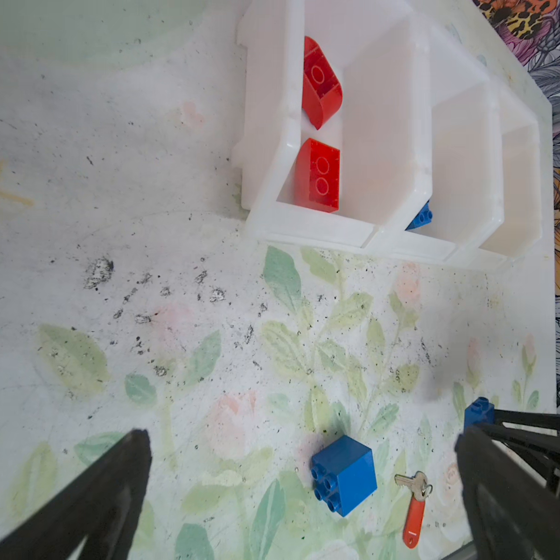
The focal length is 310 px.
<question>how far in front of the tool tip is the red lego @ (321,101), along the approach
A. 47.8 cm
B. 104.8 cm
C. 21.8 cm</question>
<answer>C.</answer>
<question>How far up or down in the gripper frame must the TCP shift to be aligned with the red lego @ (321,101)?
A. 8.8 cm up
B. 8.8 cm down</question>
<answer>A.</answer>
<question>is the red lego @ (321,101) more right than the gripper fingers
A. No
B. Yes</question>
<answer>B.</answer>
